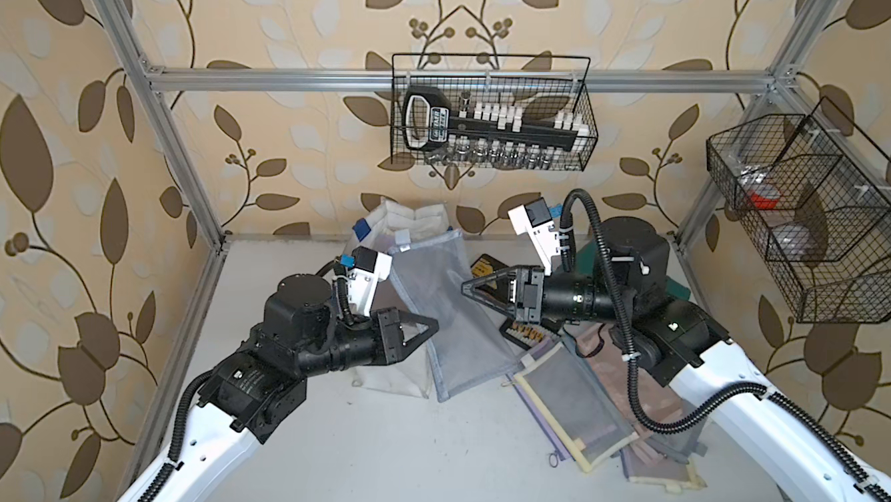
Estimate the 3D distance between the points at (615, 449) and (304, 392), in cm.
60.8
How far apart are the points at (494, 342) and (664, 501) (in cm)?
45.7
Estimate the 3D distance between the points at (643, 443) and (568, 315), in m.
0.445
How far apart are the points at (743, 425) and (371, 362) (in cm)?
38.5
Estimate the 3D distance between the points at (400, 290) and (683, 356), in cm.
33.6
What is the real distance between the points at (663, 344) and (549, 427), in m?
0.467
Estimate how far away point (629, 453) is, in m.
0.881
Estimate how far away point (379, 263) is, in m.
0.611
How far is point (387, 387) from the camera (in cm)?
96.3
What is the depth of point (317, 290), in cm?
50.8
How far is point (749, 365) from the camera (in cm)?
47.6
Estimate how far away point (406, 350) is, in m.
0.603
